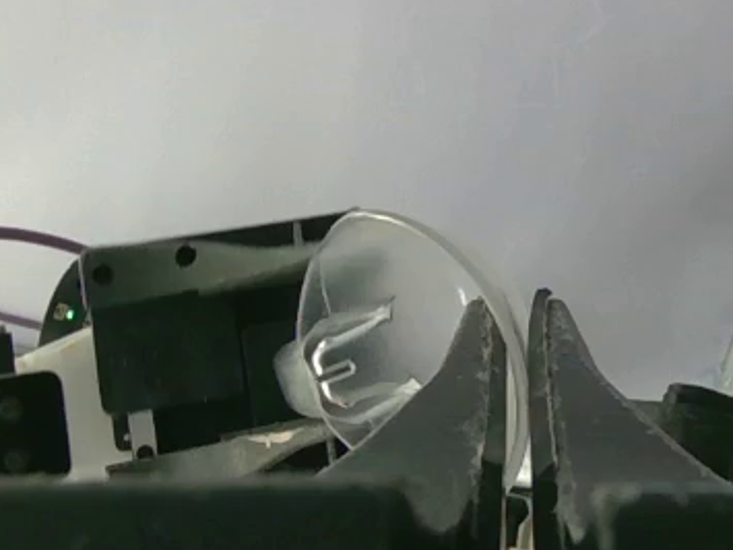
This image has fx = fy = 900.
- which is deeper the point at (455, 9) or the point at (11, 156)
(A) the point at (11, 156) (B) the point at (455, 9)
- (A)
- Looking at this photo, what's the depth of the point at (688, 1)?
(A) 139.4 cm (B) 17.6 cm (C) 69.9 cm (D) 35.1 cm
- (C)
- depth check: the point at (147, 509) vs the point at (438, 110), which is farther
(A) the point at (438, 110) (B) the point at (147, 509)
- (A)
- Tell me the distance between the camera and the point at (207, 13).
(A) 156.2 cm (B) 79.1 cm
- (B)
